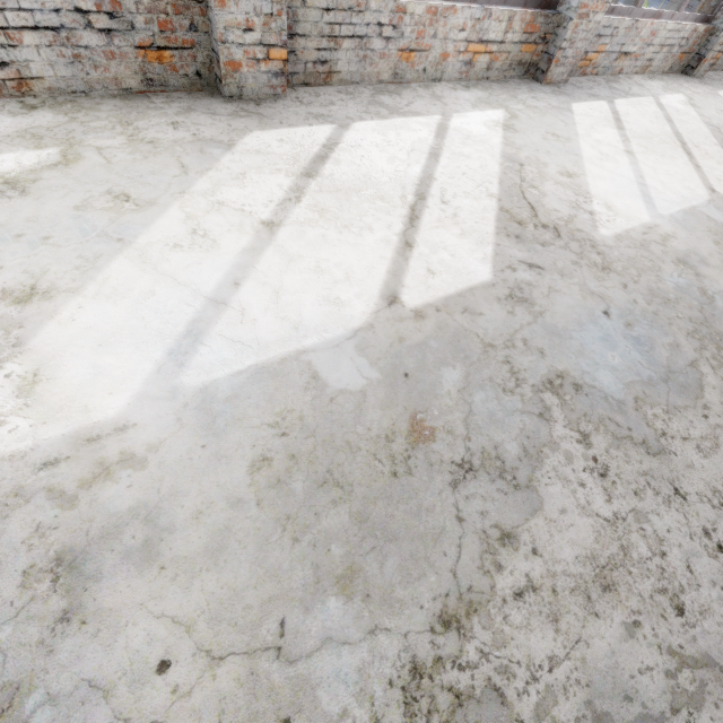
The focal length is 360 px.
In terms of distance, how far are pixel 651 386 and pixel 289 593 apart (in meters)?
2.34

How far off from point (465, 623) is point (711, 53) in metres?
10.6

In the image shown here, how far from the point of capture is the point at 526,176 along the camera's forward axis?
3486 mm

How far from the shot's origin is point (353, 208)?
2.71 metres

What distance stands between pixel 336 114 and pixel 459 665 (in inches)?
164

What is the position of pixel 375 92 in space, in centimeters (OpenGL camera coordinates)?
(16, 296, -397)

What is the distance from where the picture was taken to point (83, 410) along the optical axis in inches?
61.2

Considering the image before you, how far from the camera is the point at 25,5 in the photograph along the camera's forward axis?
2428 mm

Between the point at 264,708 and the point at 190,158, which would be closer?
the point at 264,708

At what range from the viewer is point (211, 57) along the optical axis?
315cm

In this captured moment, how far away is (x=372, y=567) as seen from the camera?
4.65ft

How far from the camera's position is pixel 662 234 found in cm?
332

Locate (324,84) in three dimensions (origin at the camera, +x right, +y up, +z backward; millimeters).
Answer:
(-387, 2920, -3807)

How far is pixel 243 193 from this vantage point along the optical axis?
2.57 meters

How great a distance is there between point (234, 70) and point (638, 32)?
6.49 meters

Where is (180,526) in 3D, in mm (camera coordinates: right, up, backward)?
(-692, -632, -1380)

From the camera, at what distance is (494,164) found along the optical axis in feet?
11.5

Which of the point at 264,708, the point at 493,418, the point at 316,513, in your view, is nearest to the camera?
the point at 264,708

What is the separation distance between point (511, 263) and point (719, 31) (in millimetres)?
8362

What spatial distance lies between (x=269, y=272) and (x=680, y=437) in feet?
8.40

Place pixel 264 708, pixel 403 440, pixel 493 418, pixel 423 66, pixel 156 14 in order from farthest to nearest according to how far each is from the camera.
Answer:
pixel 423 66 → pixel 156 14 → pixel 493 418 → pixel 403 440 → pixel 264 708

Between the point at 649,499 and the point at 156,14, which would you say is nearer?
the point at 649,499

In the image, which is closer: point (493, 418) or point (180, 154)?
point (493, 418)
